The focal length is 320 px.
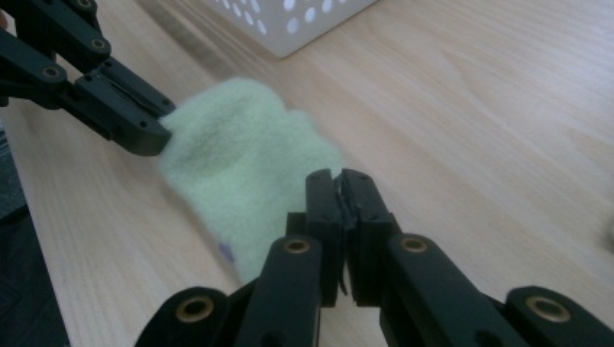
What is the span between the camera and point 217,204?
0.145 metres

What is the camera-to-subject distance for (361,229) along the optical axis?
0.251 ft

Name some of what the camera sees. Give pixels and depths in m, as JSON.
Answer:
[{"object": "sock", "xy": [239, 158], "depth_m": 0.151}]

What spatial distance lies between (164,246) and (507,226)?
0.166 m

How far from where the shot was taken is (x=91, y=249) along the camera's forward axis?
0.161 m

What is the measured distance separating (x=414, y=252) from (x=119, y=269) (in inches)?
5.77

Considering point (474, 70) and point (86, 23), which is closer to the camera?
point (86, 23)

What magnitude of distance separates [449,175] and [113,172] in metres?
0.189

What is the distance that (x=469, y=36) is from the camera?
0.695 ft

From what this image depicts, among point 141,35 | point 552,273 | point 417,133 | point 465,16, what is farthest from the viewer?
point 141,35

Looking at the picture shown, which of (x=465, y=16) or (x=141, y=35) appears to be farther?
(x=141, y=35)

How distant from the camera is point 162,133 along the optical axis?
14.6cm

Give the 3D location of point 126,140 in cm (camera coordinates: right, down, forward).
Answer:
(-8.4, -1.5, 14.6)

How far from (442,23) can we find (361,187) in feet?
0.617

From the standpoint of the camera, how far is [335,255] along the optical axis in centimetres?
7.8

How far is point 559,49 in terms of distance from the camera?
198 mm

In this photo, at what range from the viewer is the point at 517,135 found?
0.555ft

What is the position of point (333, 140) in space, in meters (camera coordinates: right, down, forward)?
(0.016, -0.018, 0.180)
